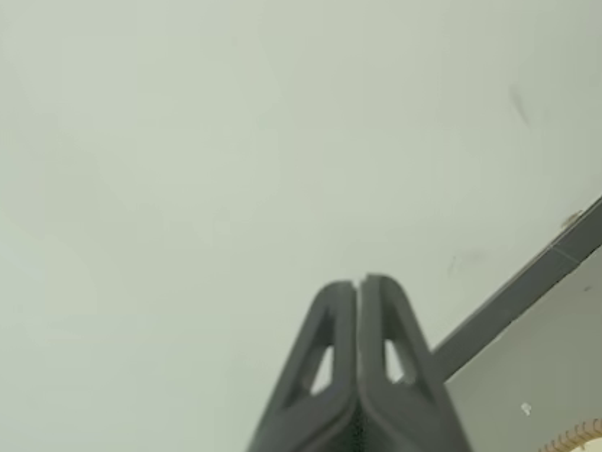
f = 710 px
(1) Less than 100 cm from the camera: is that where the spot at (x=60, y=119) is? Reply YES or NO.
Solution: YES
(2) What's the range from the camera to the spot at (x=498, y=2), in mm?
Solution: roughly 569 mm
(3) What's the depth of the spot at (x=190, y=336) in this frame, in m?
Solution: roughly 0.813 m
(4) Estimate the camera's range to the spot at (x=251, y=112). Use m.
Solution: roughly 0.631 m
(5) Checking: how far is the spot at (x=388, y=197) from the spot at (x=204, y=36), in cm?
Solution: roughly 23.0 cm
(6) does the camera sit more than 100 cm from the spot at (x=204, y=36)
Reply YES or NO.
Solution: NO
